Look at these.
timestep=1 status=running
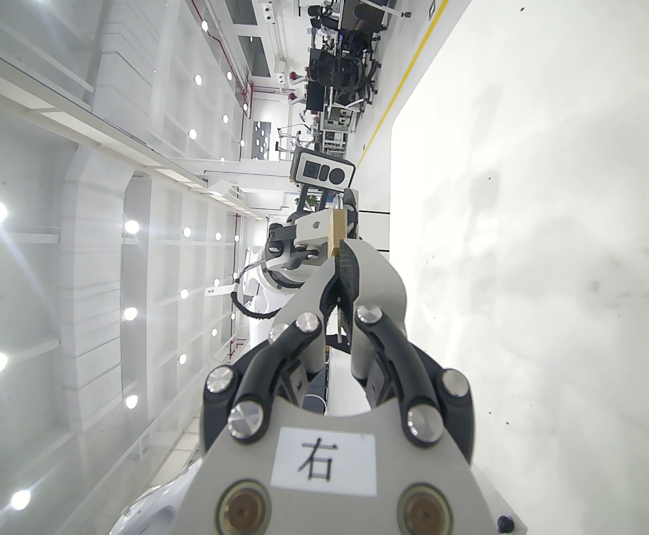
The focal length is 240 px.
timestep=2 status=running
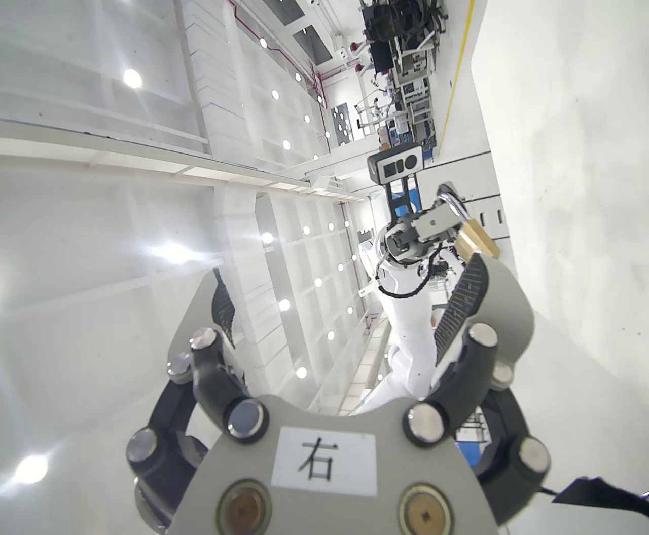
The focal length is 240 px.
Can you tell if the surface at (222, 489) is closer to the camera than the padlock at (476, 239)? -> yes
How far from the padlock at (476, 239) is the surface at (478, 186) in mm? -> 2257 millimeters
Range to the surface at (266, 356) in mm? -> 4182 millimeters
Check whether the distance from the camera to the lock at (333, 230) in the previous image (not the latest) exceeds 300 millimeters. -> no
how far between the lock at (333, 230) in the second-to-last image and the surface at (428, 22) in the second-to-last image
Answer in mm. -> 2929 millimeters
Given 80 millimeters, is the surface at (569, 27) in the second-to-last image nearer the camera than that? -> no
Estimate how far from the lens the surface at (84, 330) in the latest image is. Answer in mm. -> 2506 millimeters
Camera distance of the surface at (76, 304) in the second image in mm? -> 2474 millimeters
